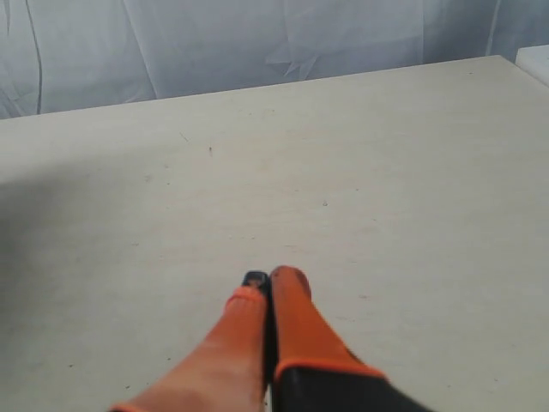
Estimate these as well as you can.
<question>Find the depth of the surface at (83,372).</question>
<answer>That's 0.302 m.</answer>
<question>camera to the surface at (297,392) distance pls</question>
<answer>0.062 m.</answer>
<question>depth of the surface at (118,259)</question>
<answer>It's 0.392 m away.</answer>
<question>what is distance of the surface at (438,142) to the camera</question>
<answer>Looks like 0.481 m.</answer>
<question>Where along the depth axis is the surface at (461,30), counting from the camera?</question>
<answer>0.677 m.</answer>
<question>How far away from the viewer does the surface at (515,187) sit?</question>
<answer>Roughly 0.405 m from the viewpoint.</answer>
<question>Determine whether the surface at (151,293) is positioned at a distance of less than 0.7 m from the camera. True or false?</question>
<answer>True</answer>
